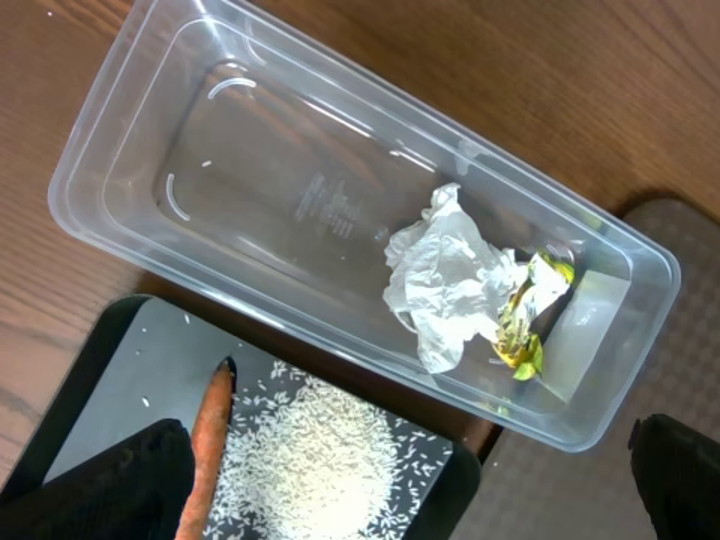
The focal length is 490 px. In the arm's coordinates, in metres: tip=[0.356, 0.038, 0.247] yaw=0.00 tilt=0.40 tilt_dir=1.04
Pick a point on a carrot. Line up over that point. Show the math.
Carrot: pixel (210, 429)
Going straight down, the gripper lands at: (329, 278)
Offset right in the picture ~ -0.081 m
Offset up in the picture ~ -0.098 m
Picture right, in the arm's axes = (cos(yaw), sin(yaw)) = (cos(0.00), sin(0.00)) = (1.000, 0.000)
Picture up, in the arm's axes = (-sin(yaw), cos(yaw)) = (0.000, 1.000)
Move = offset right * picture right + offset up * picture up = -0.081 * (1.000, 0.000) + (-0.098) * (0.000, 1.000) = (-0.081, -0.098) m
Goal = tip + move = (0.356, 0.038) + (-0.081, -0.098) = (0.275, -0.060) m
Length of the move = sqrt((-0.081)**2 + (-0.098)**2) = 0.127 m
Lined up before the move (within 0.02 m)? 0.127 >= 0.02, so no
